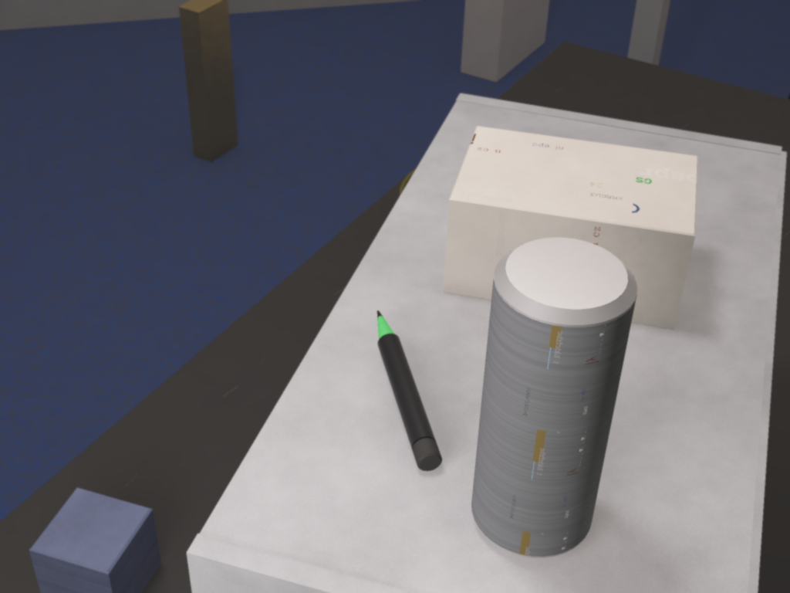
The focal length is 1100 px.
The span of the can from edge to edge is 0.052 metres.
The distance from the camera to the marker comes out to 0.530 metres.
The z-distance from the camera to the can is 0.408 metres.
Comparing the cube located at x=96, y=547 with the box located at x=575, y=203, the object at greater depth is the cube.
